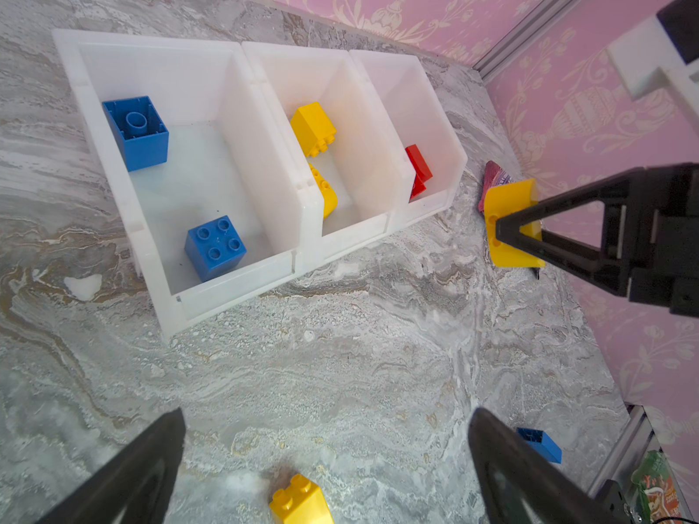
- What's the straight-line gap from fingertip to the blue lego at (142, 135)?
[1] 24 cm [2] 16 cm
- 1
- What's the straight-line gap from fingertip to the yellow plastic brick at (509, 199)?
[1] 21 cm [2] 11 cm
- 1
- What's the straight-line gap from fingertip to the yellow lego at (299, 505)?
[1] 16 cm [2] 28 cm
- 1
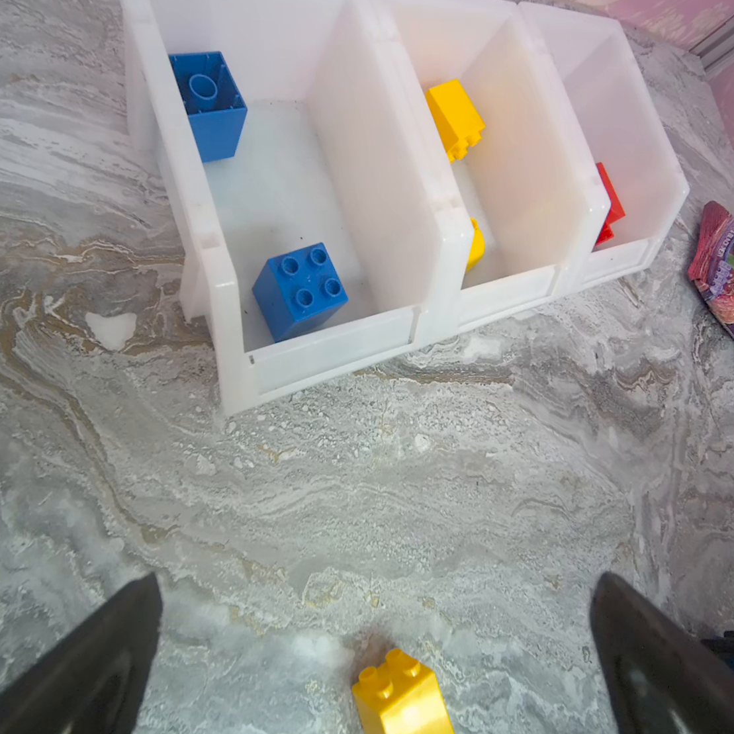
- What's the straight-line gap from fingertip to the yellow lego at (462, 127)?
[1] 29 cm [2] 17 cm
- 1
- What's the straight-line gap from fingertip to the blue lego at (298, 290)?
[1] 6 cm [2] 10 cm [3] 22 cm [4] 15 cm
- 4
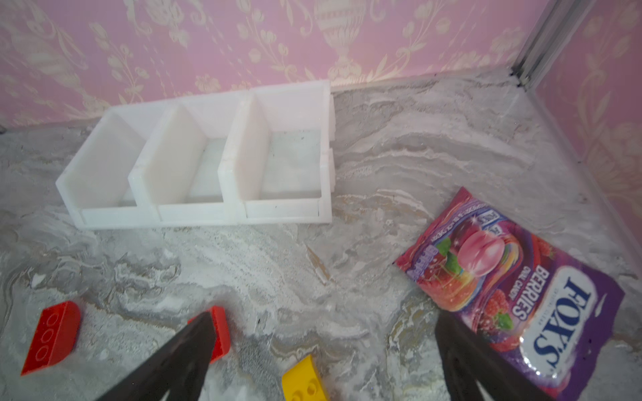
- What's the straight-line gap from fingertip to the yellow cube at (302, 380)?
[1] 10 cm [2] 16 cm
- 2
